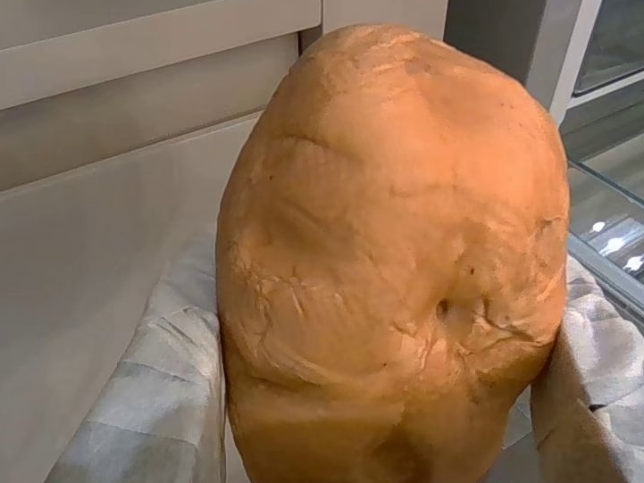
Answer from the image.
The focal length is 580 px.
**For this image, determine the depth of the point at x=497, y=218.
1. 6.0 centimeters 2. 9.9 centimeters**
2

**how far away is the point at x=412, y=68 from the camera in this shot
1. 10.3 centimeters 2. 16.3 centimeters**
1

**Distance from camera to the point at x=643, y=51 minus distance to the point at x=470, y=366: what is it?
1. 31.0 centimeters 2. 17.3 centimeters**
1

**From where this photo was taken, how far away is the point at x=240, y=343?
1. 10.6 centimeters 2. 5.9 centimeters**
1

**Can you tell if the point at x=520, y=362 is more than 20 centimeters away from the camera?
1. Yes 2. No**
2

